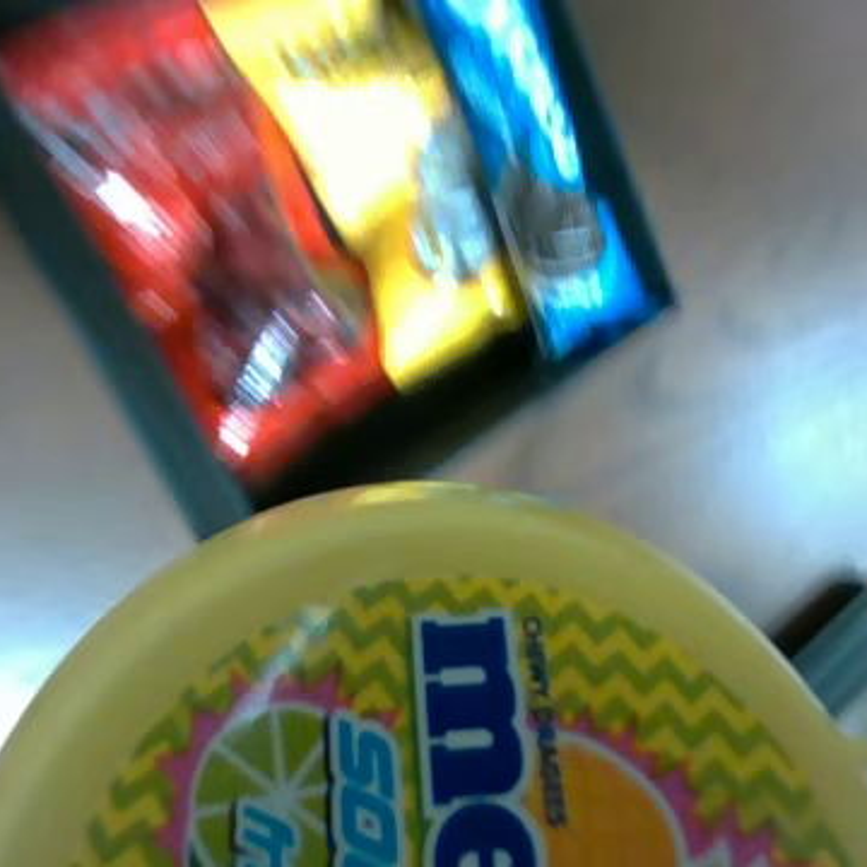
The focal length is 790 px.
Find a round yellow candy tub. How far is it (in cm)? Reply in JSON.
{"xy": [429, 677], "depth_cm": 6.9}
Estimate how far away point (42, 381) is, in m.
0.267
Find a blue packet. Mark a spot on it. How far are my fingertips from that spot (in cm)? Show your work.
Where the fingertips would meet: at (403, 711), depth ≈ 9.5 cm
Blue packet: at (584, 287), depth ≈ 28.0 cm
Forward = object depth - fingertip depth = 28.0 - 9.5 = 18.5 cm
Right of the fingertips ≈ 6.3 cm
Down from the fingertips ≈ -8.6 cm
Straight-line distance = √(forward² + right² + down²) = √(18.5² + 6.3² + (-8.6)²) = 21.4 cm
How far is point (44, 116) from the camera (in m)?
0.225
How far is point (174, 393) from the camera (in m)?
0.231
